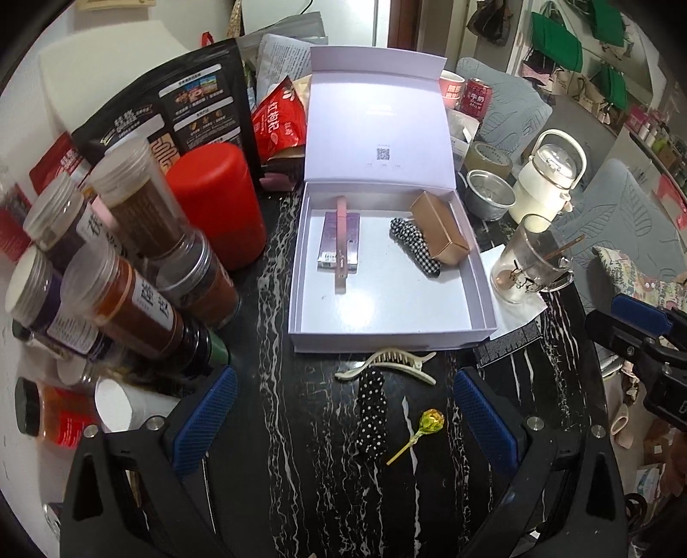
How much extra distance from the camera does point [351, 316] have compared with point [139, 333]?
14.7cm.
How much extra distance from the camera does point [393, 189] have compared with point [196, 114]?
11.1cm.
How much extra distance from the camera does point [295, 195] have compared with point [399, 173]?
7.0cm.
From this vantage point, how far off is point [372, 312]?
31.0cm.
